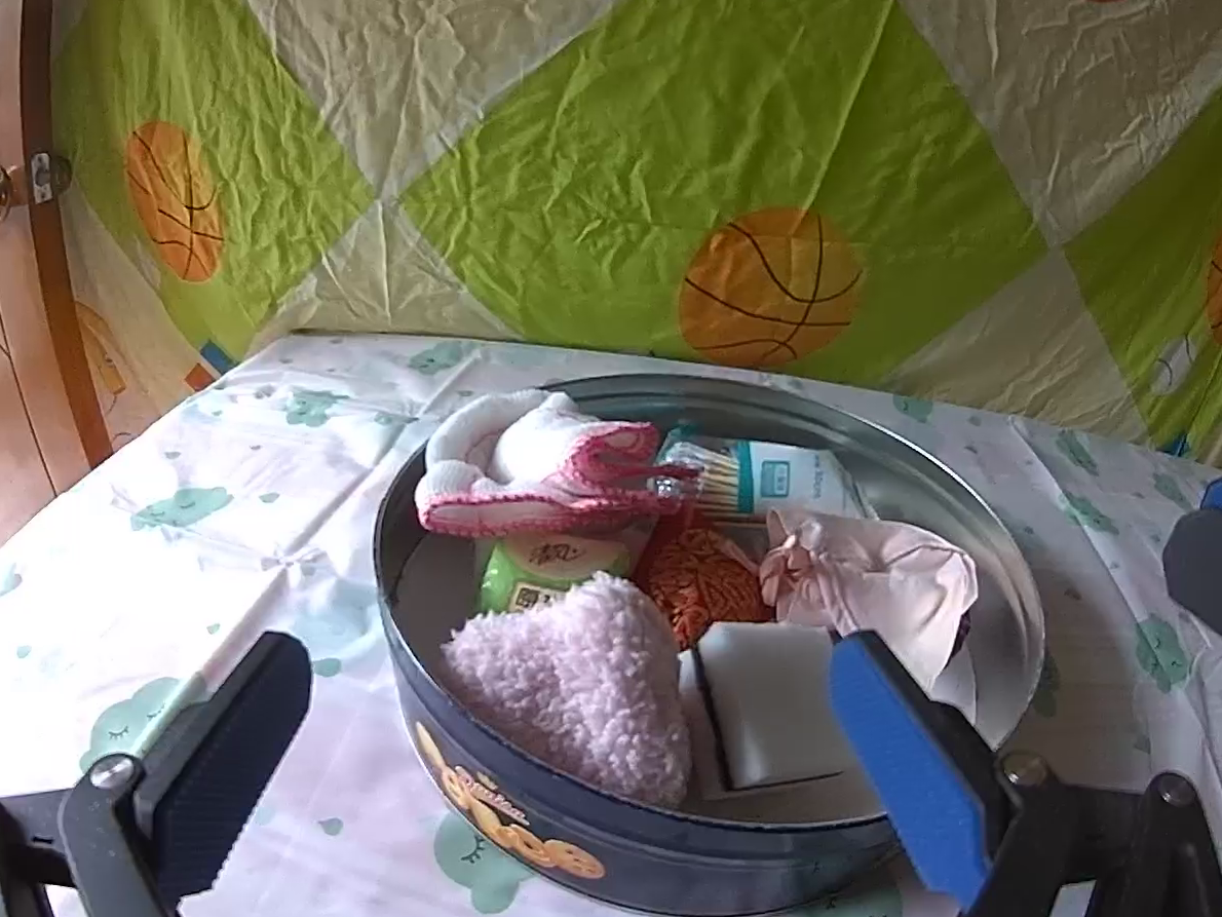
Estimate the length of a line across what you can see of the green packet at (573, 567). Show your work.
True size ≈ 5.4 cm
Endpoints: (482, 576), (629, 563)
Size in pixels = √((629 − 482)² + (576 − 563)²) = 148 px
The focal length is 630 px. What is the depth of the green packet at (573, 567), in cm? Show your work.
Distance = focal length × true size ÷ size in pixels = 630 × 5.4 ÷ 148 = 23.0 cm
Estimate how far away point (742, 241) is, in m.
0.445
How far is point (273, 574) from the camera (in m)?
0.284
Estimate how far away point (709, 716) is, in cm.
17.7
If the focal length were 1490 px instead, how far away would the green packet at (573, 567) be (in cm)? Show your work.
Distance = focal length × true size ÷ size in pixels = 1490 × 5.4 ÷ 148 = 54.4 cm
